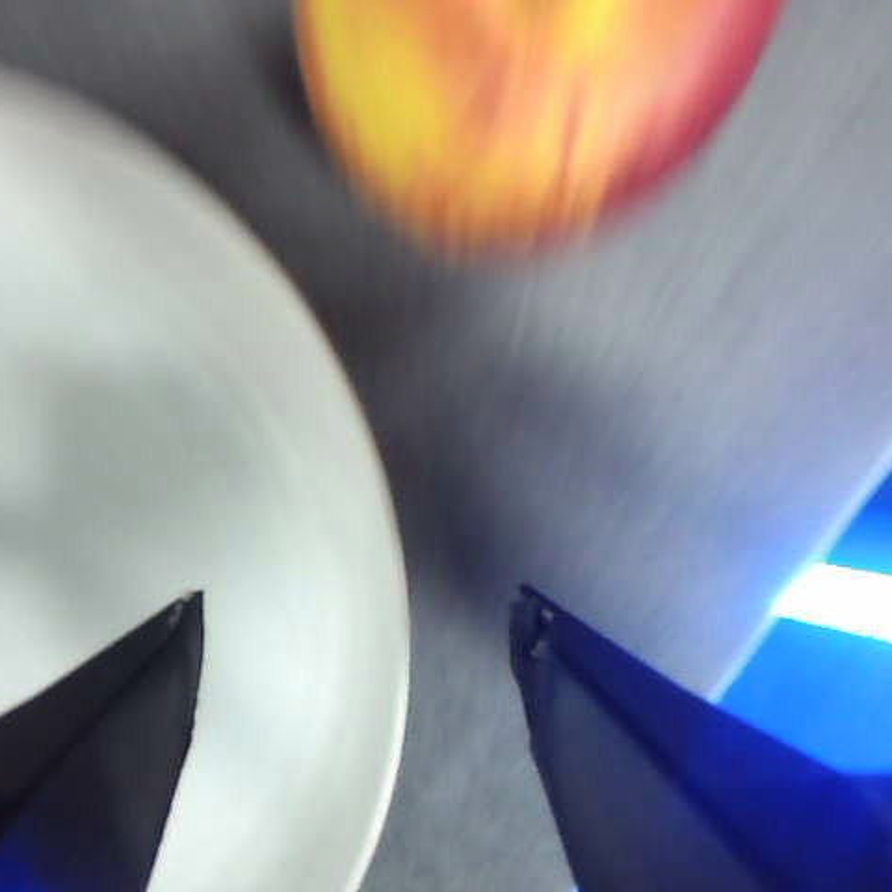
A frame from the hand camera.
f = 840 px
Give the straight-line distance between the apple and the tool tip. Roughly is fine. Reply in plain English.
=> 76 mm.
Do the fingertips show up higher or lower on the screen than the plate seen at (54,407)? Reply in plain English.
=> The fingertips are lower in the 2D image.
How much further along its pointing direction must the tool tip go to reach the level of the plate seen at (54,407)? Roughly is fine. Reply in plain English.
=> 56 mm from the fingertips.
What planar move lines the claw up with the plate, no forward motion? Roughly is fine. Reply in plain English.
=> Correction is 65 mm left and 17 mm up.
